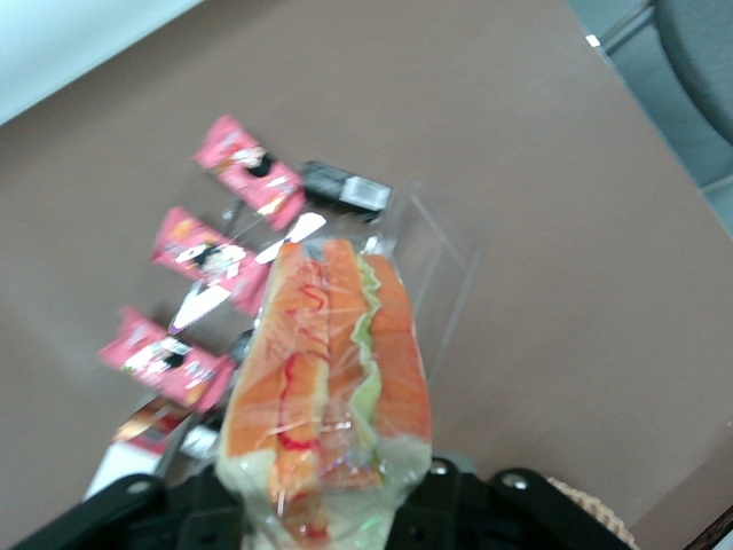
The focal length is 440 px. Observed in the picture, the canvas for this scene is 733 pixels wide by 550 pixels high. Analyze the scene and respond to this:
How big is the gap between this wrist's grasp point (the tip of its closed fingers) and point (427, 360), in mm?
356

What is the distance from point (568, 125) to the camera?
1.742 ft

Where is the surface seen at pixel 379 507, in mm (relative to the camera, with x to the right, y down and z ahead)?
(2, 53, 100)

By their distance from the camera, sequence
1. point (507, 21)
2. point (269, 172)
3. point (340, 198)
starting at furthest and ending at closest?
point (507, 21) > point (269, 172) > point (340, 198)

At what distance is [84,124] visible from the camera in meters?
0.482

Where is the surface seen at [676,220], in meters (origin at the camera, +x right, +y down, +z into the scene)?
(0.374, -0.068, 0.537)

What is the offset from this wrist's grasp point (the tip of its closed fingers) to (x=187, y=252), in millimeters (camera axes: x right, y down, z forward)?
(-167, -75, 267)

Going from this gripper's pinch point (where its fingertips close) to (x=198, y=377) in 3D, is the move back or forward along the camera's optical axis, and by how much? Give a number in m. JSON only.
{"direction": "forward", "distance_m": 0.264}

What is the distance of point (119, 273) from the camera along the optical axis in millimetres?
477

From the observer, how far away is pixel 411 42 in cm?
52.0

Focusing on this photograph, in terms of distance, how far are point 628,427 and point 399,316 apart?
0.511m

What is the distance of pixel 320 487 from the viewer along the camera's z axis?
0.315 feet

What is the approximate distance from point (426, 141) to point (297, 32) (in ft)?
0.643

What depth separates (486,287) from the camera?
511mm

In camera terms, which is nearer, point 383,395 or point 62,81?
point 383,395

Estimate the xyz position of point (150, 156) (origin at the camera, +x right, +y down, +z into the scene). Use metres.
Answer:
(-0.245, -0.132, 0.486)

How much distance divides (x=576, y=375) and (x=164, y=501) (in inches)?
19.98

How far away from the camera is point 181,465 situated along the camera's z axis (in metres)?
0.439

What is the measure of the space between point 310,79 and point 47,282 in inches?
14.37

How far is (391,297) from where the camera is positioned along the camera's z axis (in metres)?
0.142

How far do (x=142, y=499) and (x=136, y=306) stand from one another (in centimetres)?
43.0

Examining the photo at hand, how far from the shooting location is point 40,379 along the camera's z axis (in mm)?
464

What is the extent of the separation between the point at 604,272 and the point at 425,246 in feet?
0.718

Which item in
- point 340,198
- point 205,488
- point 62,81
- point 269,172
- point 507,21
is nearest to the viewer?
point 205,488

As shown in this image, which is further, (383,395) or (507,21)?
(507,21)

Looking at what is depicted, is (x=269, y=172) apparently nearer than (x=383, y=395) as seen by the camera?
No

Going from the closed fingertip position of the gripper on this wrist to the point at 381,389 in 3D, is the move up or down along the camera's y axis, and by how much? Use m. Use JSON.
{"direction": "up", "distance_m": 0.024}
